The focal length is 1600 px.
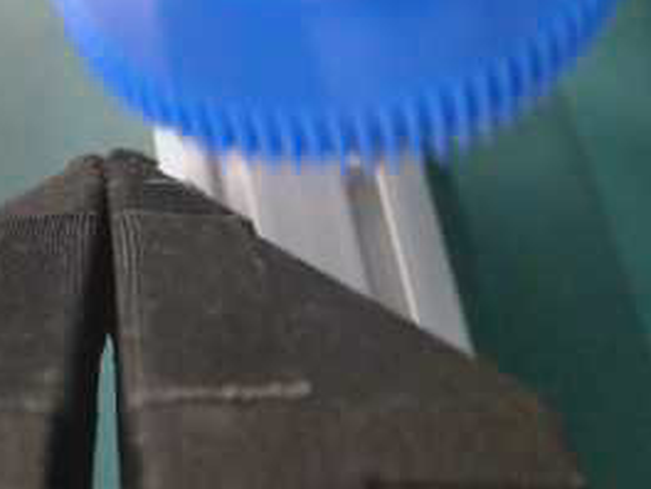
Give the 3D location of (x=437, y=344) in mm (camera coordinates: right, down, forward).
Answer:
(7, 6, 106)

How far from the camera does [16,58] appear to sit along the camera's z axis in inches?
16.37

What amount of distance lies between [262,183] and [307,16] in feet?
0.366

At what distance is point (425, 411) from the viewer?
0.095 metres

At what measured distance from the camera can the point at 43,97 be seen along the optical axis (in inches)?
16.13

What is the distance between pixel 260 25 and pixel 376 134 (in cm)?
2.8

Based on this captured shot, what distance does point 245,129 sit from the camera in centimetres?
25.7

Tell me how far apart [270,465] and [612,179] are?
319 millimetres

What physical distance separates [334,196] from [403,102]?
119mm

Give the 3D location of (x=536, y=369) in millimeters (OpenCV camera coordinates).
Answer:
(47, 28, 374)

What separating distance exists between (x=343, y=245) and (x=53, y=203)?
228mm

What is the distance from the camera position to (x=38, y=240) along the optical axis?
0.126 m

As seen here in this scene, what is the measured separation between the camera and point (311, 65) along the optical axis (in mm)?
257

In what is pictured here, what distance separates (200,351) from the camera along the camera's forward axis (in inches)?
4.09

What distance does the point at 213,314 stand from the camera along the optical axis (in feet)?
0.362

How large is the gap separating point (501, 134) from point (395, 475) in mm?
321

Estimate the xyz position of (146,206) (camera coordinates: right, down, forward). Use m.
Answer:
(-0.015, -0.003, 0.137)

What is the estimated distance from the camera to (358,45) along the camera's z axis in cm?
25.6
